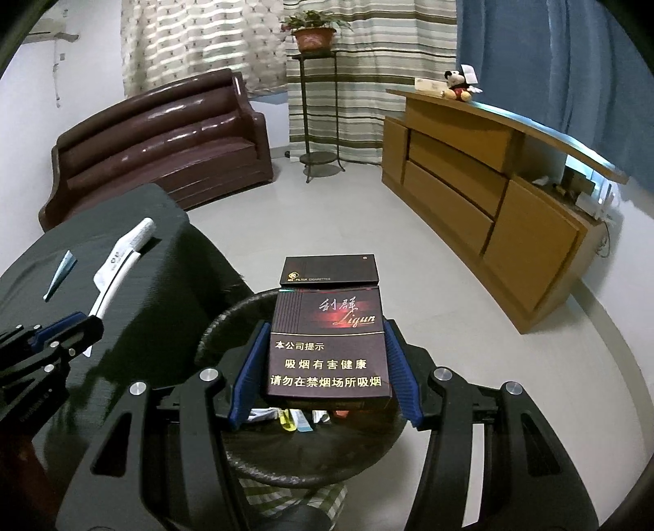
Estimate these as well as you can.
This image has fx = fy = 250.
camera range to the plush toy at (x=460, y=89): 80.9 centimetres.
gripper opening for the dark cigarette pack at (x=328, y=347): 4.9 centimetres.
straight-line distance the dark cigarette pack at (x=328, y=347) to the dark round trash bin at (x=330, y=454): 17.3 centimetres.
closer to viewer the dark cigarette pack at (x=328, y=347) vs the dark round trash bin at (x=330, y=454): The dark cigarette pack.
